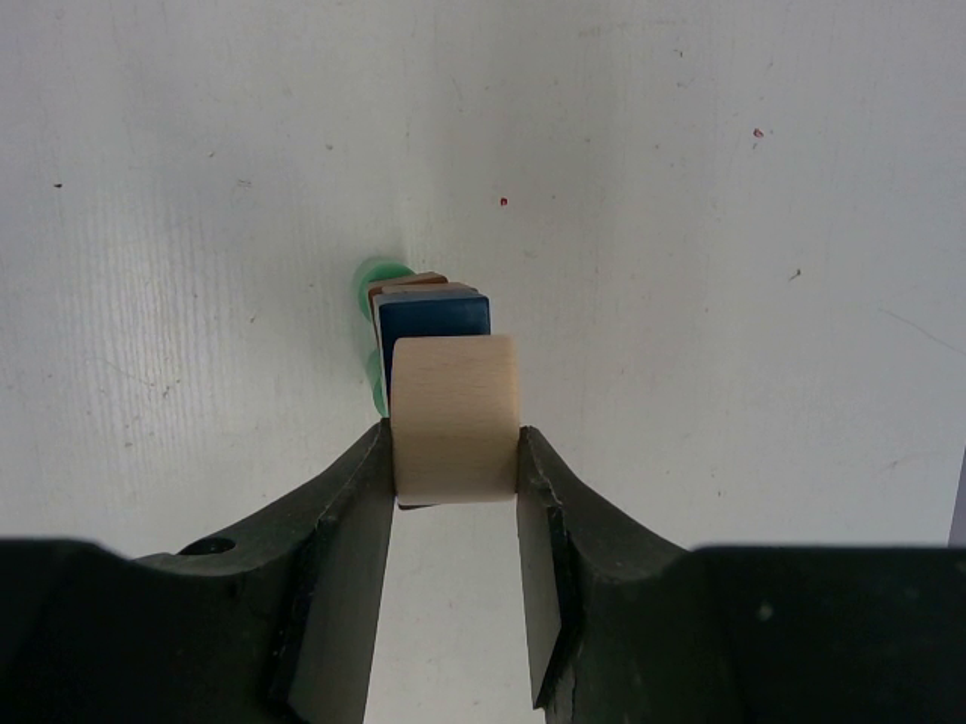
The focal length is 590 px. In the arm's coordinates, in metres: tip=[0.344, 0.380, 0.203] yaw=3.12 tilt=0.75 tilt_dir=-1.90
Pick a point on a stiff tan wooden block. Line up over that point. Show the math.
Stiff tan wooden block: at (455, 418)
Where the gripper would land: (458, 436)
Offset right in the picture ≈ -0.003 m
Offset up in the picture ≈ 0.008 m
Picture right, in the arm's axes = (cos(yaw), sin(yaw)) = (cos(3.12), sin(3.12)) = (-1.000, 0.022)
Picture up, in the arm's axes = (-sin(yaw), cos(yaw)) = (-0.022, -1.000)
Move = offset right × picture right + offset up × picture up = -0.003 × (-1.000, 0.022) + 0.008 × (-0.022, -1.000) = (0.003, -0.008) m
Target = tip + move = (0.344, 0.380) + (0.003, -0.008) = (0.347, 0.372) m
Distance to move = √(0.003² + (-0.008)²) = 0.009 m
Lined up to begin with (within 0.02 m)? 0.009 < 0.02, so yes
